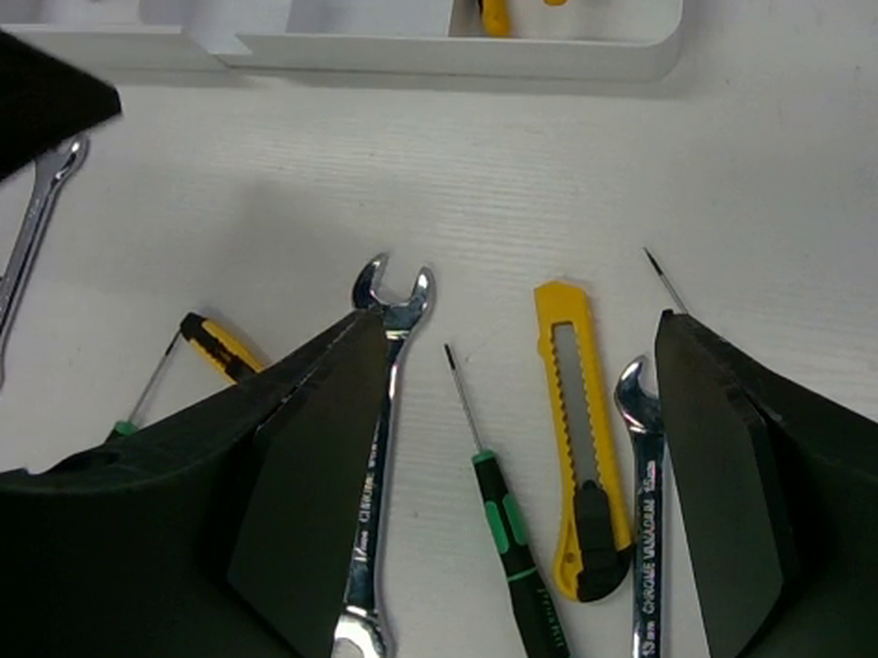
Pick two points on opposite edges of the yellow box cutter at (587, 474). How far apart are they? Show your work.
True span ≈ 12.3 cm
Edge pixels: (575, 287), (595, 599)
Span in pixels = sqrt((595 - 575)^2 + (599 - 287)^2) = 313 px
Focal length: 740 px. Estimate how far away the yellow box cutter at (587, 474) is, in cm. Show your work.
Distance = focal length * true span / span in pixels = 740 * 12.3 / 313 = 29.1 cm
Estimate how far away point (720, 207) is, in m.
0.32
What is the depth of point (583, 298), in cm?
31.2
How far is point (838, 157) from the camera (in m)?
0.31
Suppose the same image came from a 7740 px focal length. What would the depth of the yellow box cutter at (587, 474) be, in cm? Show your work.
Distance = focal length * true span / span in pixels = 7740 * 12.3 / 313 = 304.2 cm
